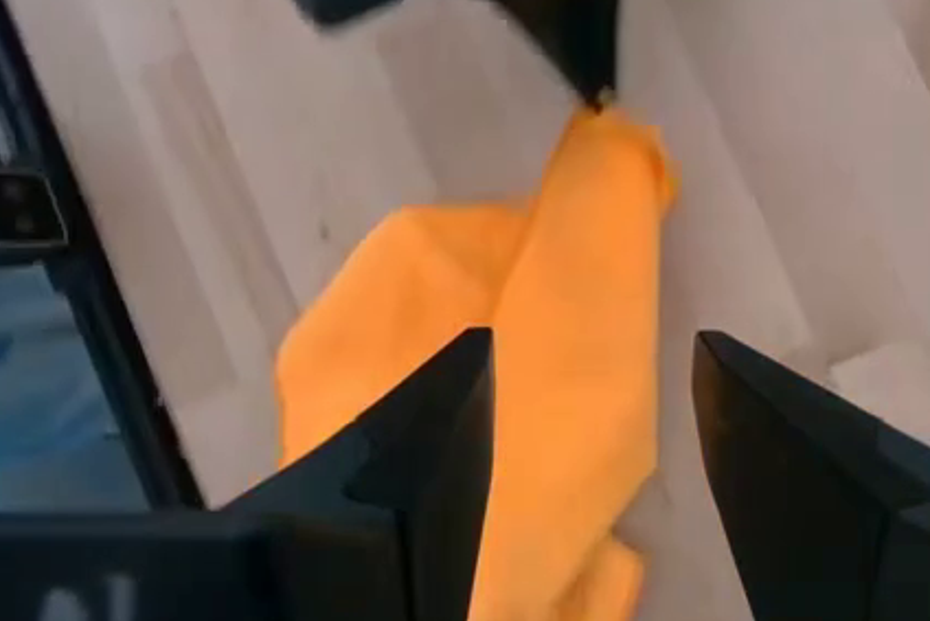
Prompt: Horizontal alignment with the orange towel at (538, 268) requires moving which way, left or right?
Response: Left

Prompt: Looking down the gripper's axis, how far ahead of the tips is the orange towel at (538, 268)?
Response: 8.3 inches

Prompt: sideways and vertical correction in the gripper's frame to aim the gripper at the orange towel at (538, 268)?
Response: Left: 0.6 inches; down: 2.9 inches

